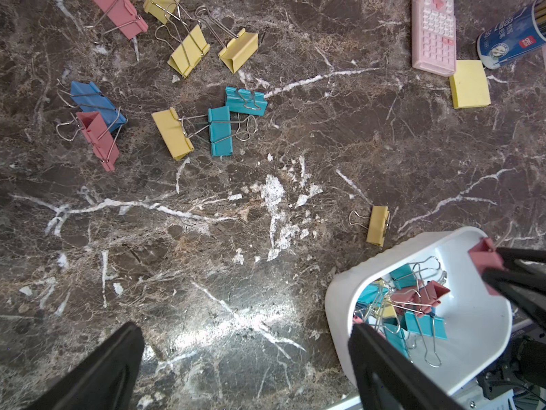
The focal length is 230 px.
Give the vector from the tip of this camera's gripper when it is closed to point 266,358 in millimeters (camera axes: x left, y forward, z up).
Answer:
(-2, 192, -128)

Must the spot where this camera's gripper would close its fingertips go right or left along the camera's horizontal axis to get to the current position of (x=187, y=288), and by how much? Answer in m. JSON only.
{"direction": "left", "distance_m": 0.088}

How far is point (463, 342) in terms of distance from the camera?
0.357 meters

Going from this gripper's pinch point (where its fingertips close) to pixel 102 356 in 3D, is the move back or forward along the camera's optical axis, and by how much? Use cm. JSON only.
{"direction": "back", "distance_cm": 3.1}

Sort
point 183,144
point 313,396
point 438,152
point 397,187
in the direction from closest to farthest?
point 183,144 < point 313,396 < point 397,187 < point 438,152

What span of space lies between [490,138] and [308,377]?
496 millimetres

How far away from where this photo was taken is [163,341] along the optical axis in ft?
0.798

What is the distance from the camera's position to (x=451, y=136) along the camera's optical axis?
430 mm

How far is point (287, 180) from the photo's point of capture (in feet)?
1.019

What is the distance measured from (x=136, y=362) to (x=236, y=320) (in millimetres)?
208

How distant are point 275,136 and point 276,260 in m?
0.151

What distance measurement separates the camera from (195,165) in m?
0.267

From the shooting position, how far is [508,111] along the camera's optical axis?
1.600 ft

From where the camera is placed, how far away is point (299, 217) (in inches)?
12.35

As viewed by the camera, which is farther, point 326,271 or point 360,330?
point 326,271

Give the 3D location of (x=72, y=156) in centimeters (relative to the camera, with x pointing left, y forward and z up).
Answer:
(21.3, 21.9, 4.8)

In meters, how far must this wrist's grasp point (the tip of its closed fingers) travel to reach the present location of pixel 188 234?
0.188

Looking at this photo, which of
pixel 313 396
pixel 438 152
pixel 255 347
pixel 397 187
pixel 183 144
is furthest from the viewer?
pixel 438 152

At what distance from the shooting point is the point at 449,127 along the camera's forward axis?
42.9cm

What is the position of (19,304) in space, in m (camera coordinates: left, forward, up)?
(0.248, 0.196, -0.092)

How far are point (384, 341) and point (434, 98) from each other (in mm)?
455

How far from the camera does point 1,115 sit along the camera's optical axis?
0.198 meters

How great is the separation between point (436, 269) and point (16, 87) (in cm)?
58.3

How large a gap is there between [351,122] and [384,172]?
8.7cm

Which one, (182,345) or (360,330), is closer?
(360,330)

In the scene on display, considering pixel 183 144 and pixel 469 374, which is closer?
pixel 183 144

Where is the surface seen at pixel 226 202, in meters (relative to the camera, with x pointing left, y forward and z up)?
(0.059, 0.279, 0.003)
